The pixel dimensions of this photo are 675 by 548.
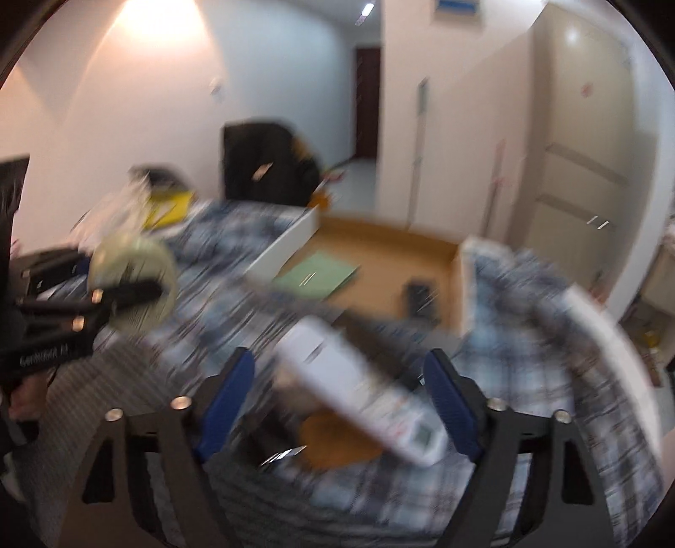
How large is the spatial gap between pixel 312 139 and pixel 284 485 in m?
3.492

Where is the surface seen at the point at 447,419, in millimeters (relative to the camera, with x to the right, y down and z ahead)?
(39, 49, 77)

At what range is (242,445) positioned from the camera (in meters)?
0.159

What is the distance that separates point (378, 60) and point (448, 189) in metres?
3.326

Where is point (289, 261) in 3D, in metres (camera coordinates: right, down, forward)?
(-0.066, -0.028, 0.364)

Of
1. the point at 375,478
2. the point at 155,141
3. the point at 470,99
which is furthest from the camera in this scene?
the point at 155,141

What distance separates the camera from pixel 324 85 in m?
2.781

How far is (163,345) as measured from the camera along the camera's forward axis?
0.237m

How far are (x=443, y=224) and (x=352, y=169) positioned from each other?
253.8 centimetres

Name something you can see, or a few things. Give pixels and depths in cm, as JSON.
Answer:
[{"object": "white remote control", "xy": [359, 388], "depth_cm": 16.0}]

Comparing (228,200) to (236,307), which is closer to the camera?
(236,307)

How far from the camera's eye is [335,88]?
3033 millimetres

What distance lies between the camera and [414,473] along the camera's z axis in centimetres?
14.9

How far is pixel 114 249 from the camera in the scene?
4.62 inches

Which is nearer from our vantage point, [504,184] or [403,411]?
[403,411]

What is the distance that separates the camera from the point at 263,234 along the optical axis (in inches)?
16.49

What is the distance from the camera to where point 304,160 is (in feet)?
4.616

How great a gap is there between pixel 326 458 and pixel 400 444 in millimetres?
57
